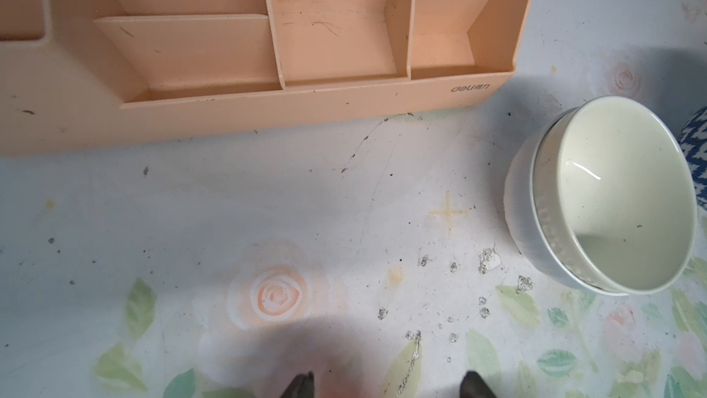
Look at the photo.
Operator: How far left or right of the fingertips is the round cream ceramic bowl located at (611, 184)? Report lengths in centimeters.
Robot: 16.4 centimeters to the right.
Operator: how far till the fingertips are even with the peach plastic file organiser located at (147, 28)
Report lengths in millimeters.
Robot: About 104 millimeters.
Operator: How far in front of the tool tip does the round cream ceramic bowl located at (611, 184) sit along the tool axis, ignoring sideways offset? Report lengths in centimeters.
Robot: About 14.2 centimeters.
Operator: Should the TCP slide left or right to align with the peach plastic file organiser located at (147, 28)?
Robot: Left.
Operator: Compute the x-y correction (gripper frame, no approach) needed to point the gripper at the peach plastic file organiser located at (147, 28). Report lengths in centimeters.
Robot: 11.7 centimeters to the left, 9.1 centimeters up.
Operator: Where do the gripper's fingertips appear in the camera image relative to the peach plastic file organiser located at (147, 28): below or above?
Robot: Below.
